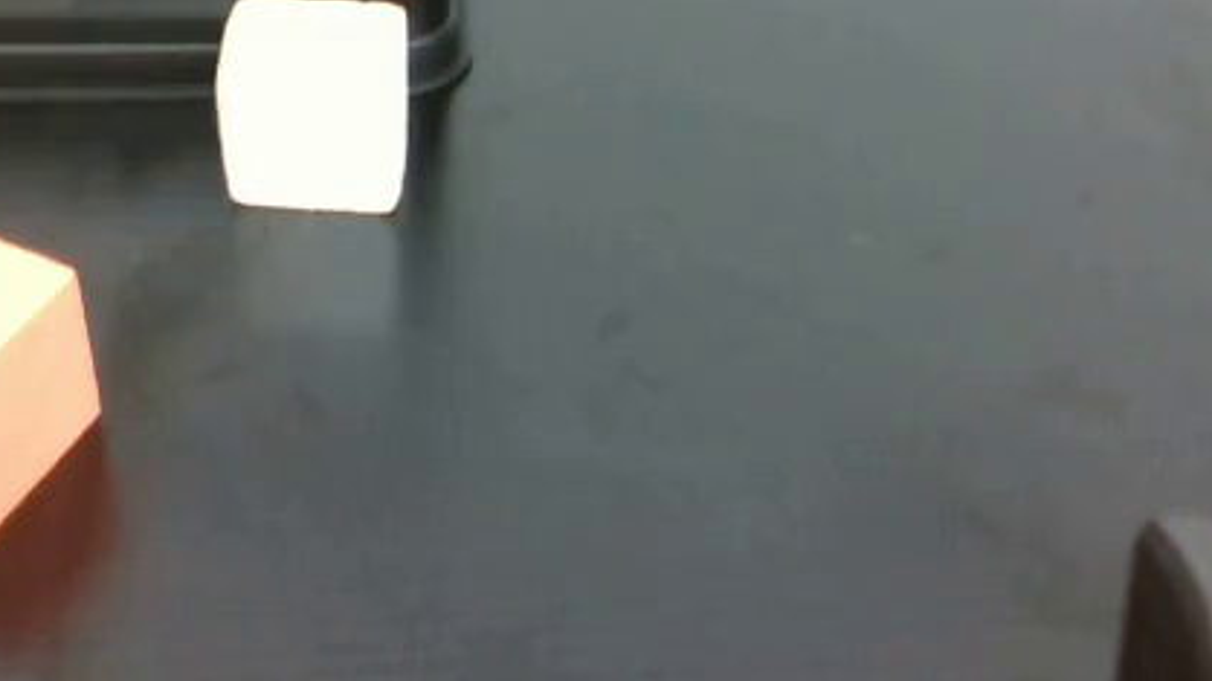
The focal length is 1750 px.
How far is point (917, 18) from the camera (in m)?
0.443
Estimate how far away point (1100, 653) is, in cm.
30.3
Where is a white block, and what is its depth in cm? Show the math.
Location: (311, 68)
Endpoints: (218, 105), (407, 105)
Apparent span = 407 - 218 = 189 px
Physical span ≈ 3.8 cm
Distance = focal length × physical span / apparent span = 1750 × 3.8 / 189 = 35.2 cm
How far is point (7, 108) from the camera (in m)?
0.382
